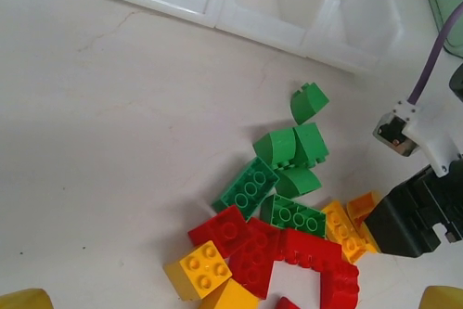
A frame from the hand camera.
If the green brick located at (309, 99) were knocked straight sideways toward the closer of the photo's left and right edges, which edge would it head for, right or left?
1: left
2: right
2
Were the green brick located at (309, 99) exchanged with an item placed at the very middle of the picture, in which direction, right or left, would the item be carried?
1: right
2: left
1
